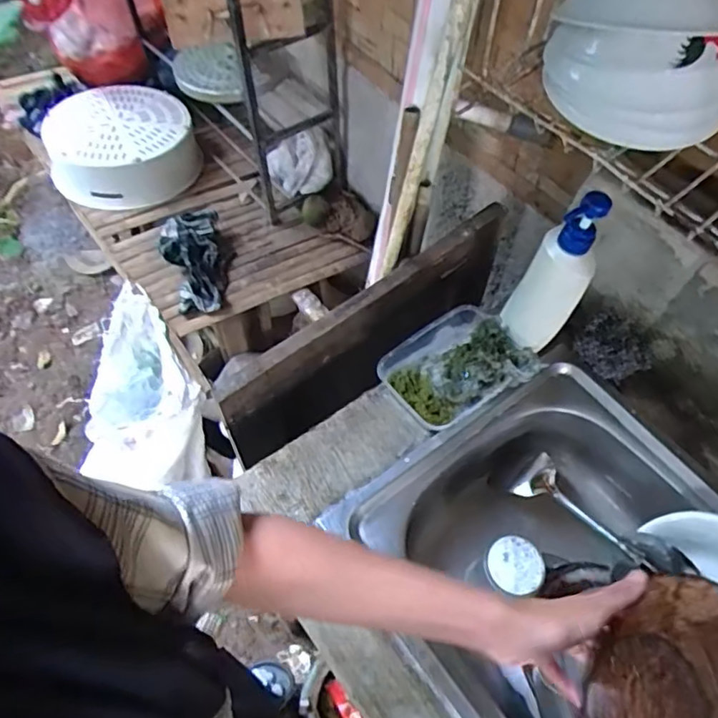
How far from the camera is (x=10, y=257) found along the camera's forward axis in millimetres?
2045

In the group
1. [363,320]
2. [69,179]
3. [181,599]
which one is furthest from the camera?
[69,179]

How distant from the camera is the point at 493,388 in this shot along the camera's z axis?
683mm

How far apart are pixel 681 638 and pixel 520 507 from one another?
408mm

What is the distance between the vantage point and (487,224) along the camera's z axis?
80.8 cm

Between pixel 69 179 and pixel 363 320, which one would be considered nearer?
pixel 363 320

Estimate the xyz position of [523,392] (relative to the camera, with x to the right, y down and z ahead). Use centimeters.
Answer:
(20.4, 4.2, 70.5)

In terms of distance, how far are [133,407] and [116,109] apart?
26.41 inches

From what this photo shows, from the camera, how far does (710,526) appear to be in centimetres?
60.9

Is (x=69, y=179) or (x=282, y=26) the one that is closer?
(x=282, y=26)

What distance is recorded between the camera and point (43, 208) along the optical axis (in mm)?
2087

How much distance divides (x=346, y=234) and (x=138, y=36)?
0.674 meters

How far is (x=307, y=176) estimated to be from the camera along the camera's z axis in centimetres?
118.9

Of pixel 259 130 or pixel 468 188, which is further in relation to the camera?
pixel 259 130

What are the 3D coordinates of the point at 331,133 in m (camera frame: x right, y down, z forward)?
(-0.056, -0.460, 1.153)

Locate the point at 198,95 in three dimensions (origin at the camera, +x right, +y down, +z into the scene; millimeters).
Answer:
(-320, -525, 1127)

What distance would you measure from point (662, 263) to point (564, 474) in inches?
11.88

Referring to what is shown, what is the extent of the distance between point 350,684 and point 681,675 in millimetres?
310

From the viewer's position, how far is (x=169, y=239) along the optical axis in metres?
1.043

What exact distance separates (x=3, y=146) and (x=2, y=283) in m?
0.750

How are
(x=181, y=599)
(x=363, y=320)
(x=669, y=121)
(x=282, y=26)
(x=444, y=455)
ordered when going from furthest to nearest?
1. (x=282, y=26)
2. (x=363, y=320)
3. (x=444, y=455)
4. (x=669, y=121)
5. (x=181, y=599)

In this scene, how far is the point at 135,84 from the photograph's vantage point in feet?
4.371

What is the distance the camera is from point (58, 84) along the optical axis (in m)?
1.313
